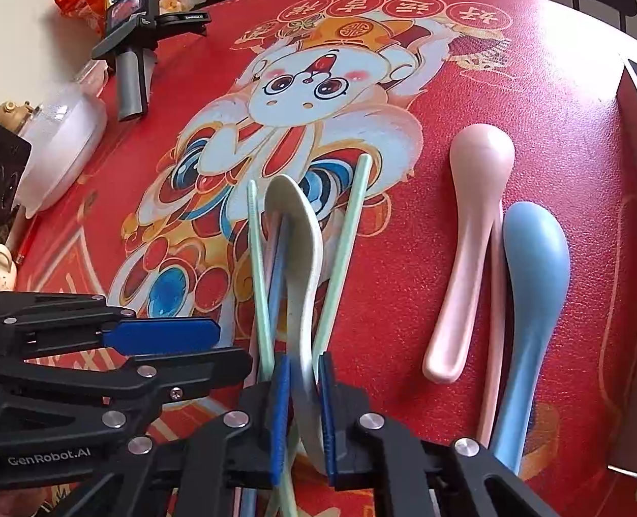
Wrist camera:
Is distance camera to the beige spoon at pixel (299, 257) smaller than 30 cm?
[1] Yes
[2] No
1

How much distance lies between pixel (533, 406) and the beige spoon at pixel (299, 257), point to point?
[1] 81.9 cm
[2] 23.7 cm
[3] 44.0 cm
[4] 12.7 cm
4

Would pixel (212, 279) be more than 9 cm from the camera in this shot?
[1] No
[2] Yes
2

